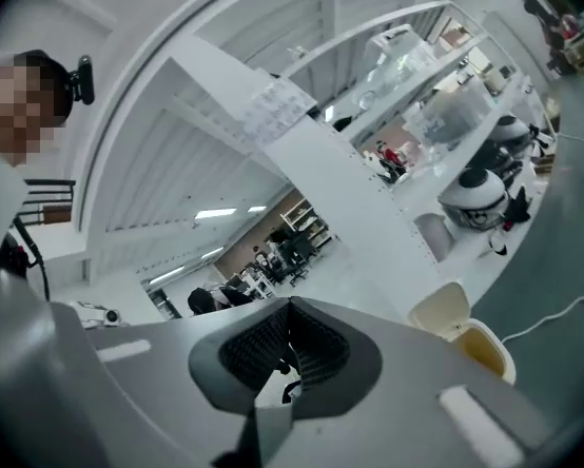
lens-to-surface at (441, 191) distance = 53 cm
far object the surface at (421, 256) vs the surface at (193, 192) = the surface at (193, 192)
camera range to the surface at (216, 139) = 194 cm
distance from camera to the surface at (242, 245) = 465 cm
the surface at (229, 99) or the surface at (227, 137) farther away = the surface at (227, 137)
the surface at (229, 99) to the surface at (193, 192) dist = 254 cm
